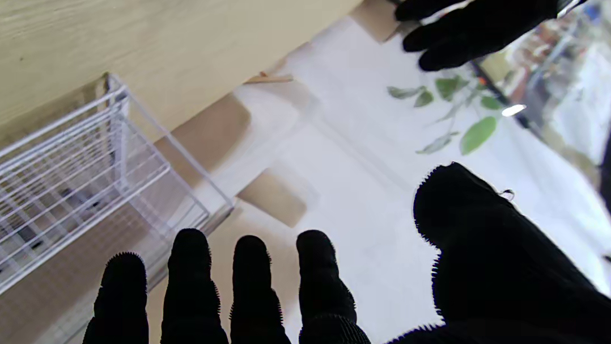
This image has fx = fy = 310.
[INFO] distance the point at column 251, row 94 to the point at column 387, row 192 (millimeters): 367
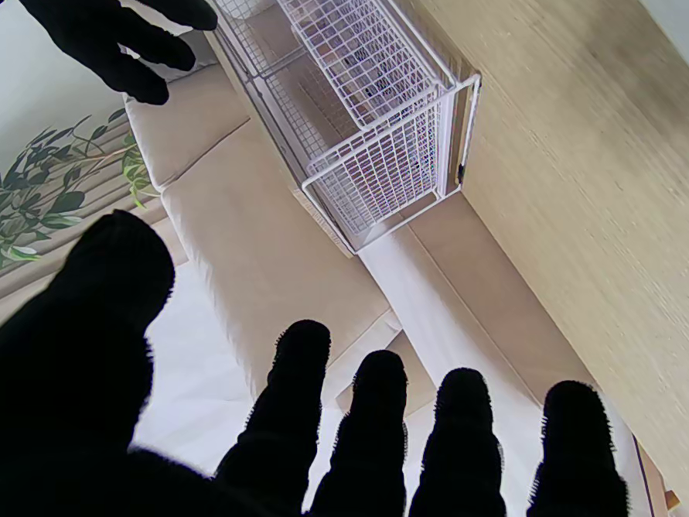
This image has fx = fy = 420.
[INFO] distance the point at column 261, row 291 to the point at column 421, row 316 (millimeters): 219
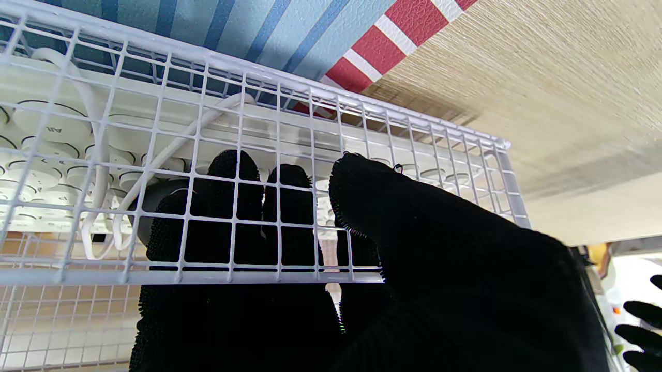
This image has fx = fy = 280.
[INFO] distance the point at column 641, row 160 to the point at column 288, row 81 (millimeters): 341
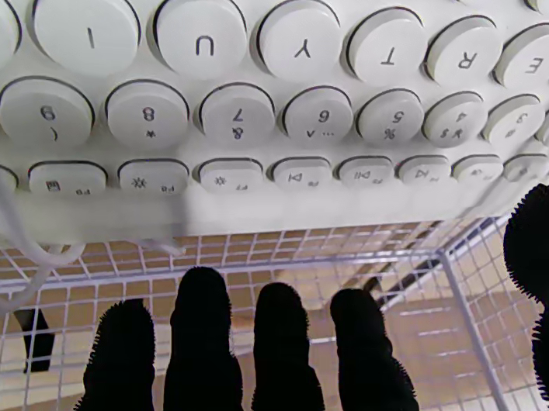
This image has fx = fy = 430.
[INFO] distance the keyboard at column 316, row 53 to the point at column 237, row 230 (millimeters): 65
